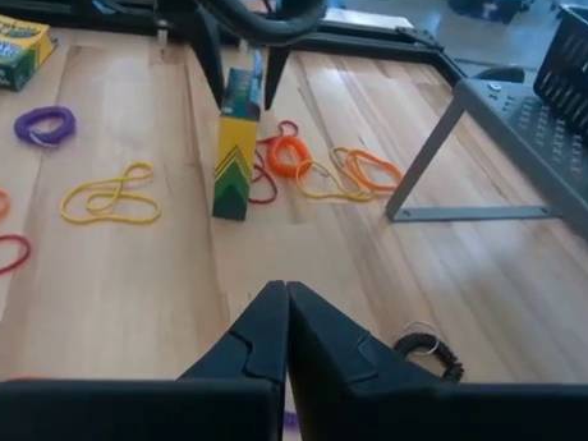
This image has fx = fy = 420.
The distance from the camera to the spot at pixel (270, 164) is 40.3 cm.
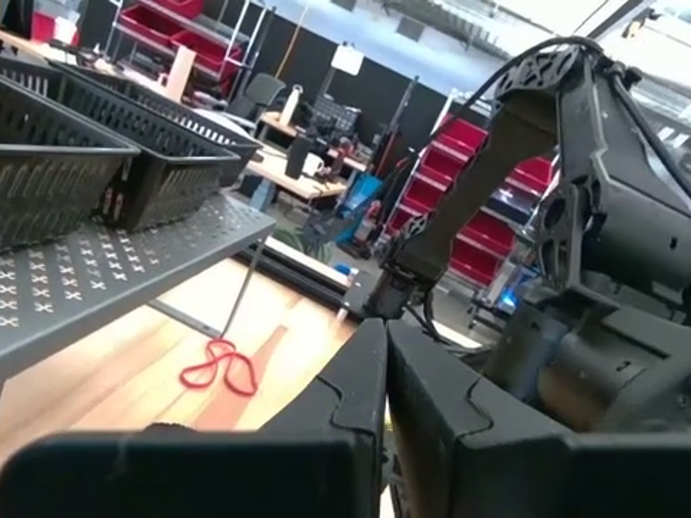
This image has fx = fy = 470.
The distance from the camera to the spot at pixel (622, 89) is 34.1 cm.
